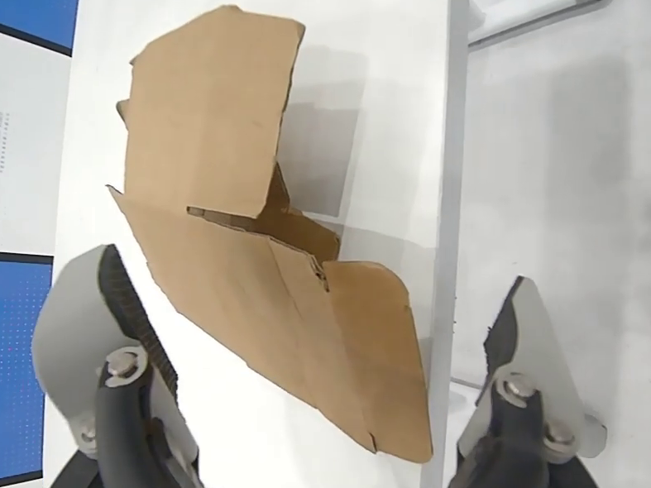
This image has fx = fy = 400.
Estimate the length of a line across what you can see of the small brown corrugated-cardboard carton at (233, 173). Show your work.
Real span ≈ 17.1 cm
Opposite edges: (177, 29), (329, 419)
Span in the image = √((329 − 177)² + (419 − 29)²) = 419 px
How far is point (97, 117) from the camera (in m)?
0.442
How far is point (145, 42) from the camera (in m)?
0.350
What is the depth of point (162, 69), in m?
0.173
